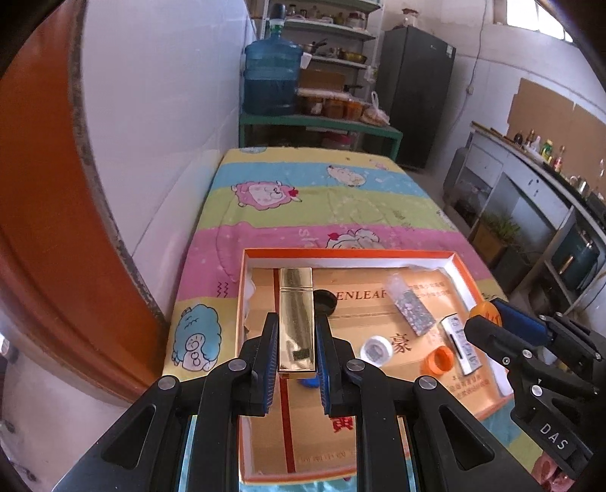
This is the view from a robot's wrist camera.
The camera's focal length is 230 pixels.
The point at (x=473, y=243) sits 1191 millimetres from the camera.
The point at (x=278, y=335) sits 112 millimetres from the camera.
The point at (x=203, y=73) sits 302 millimetres from the camera.
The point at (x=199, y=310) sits 229 millimetres from the camera.
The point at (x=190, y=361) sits 189 millimetres from the camera.
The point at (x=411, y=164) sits 2054 millimetres from the camera.
